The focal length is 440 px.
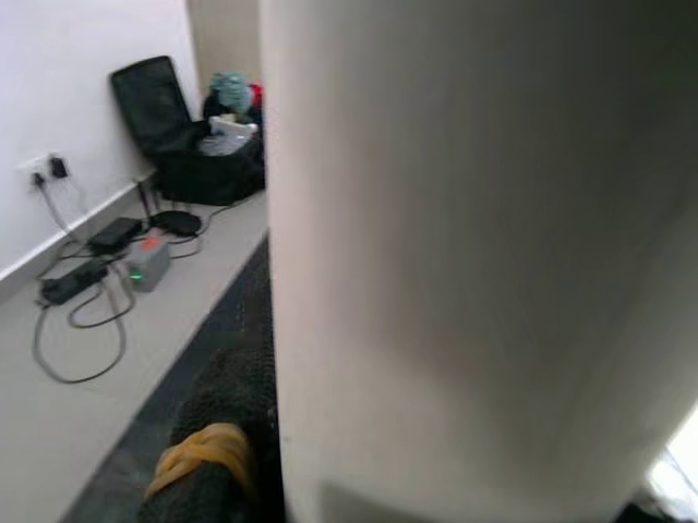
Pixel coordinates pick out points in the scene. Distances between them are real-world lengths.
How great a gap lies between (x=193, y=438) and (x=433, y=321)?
4.3cm

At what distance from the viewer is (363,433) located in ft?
0.198

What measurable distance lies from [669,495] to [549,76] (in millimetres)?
60

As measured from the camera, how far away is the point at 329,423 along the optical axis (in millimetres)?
62

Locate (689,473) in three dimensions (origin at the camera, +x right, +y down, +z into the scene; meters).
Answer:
(0.051, 0.032, 0.066)

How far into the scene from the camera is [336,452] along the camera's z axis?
6.3cm

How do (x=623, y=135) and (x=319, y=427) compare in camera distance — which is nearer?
(x=623, y=135)

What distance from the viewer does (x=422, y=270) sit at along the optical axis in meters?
0.049

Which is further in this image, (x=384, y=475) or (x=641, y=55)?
(x=384, y=475)

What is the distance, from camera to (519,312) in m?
0.049

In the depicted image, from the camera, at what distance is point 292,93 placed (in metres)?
0.048

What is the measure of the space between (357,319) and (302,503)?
3.5 cm

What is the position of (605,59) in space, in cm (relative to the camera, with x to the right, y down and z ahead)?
(2.3, -1.7, 3.8)

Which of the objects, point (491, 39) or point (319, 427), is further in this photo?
point (319, 427)

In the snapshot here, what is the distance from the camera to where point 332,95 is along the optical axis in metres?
0.045

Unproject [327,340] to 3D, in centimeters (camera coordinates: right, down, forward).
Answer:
(-0.3, 1.1, 5.6)

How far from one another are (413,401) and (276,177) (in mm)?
33

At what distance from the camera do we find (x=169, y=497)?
6.2cm

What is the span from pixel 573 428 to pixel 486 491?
0.051 ft

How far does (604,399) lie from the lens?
2.05 inches
